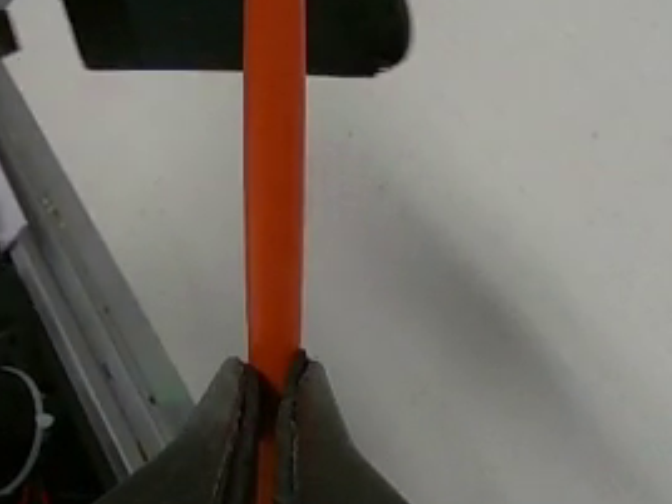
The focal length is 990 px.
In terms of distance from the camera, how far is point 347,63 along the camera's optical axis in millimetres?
158

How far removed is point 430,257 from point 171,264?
15.0cm

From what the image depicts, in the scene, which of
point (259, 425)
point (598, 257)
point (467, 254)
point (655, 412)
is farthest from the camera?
point (467, 254)

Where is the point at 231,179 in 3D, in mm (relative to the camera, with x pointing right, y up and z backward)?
(-51, 35, -482)

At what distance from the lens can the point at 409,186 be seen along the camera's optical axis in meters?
0.418

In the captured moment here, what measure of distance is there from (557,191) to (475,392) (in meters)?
0.083

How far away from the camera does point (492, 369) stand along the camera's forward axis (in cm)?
37.4

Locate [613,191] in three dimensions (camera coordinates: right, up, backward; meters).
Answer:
(0.102, 0.022, -0.364)

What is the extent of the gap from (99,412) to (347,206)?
171 mm

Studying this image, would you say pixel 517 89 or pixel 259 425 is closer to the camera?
pixel 259 425

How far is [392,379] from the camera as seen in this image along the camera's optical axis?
0.398m

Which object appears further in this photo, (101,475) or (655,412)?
(101,475)

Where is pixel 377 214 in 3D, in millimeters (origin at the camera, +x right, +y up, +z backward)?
(18, 16, -425)

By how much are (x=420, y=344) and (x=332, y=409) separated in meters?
0.277

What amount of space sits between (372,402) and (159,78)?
233 millimetres

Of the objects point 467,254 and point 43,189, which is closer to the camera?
point 467,254

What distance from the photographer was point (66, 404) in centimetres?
50.3

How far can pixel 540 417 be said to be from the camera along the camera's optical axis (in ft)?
1.173

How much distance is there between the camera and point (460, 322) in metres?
0.387

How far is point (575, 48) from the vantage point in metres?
0.389

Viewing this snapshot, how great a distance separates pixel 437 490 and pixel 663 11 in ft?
0.655

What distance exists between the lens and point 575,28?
391 mm

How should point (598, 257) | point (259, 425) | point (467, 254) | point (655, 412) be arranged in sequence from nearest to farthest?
point (259, 425) → point (655, 412) → point (598, 257) → point (467, 254)
